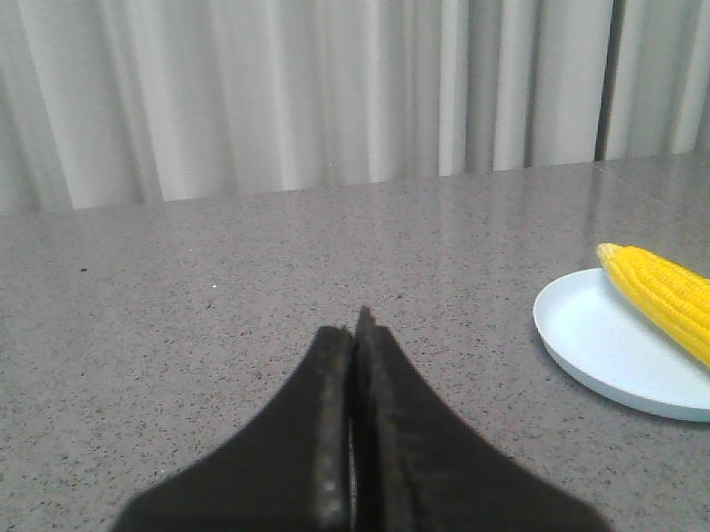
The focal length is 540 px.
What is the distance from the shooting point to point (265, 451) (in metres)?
0.070

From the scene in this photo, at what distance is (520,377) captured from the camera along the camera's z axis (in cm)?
40.1

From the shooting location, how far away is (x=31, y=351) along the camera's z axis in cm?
47.0

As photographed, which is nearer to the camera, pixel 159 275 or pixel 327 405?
pixel 327 405

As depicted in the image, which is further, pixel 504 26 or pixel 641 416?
pixel 504 26

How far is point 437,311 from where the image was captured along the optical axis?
48.5cm

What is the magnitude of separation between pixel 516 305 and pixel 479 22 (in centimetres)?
45.6

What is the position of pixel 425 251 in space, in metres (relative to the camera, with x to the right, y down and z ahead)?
(0.077, 0.011, 0.600)

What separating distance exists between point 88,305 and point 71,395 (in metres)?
0.143

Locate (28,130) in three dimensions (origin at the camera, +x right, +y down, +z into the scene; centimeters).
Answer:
(-46.1, -15.6, 77.1)

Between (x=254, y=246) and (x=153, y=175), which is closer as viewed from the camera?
(x=254, y=246)

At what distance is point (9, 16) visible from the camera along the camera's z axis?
700 mm

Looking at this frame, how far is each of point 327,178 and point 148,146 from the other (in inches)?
10.37

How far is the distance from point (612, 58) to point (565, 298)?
490 millimetres

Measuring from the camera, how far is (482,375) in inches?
15.93

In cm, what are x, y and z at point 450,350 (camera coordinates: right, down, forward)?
(7.6, 8.7, 43.4)

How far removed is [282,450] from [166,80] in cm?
74.2

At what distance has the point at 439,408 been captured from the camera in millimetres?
85

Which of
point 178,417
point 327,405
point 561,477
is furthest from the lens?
point 178,417

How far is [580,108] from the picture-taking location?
81.3 cm

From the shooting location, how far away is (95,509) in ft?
1.049

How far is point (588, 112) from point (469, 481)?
84.9 cm

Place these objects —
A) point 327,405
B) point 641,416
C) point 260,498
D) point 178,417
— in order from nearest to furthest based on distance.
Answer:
point 260,498 → point 327,405 → point 641,416 → point 178,417
